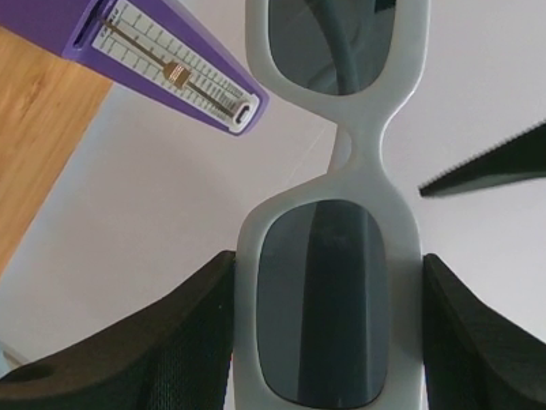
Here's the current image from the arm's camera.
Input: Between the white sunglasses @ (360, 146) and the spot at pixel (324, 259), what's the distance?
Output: approximately 2.8cm
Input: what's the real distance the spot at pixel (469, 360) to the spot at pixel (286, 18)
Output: approximately 9.7cm
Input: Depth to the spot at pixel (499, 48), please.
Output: approximately 65.0cm
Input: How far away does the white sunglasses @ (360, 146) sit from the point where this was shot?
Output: approximately 13.6cm
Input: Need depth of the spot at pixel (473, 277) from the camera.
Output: approximately 69.2cm
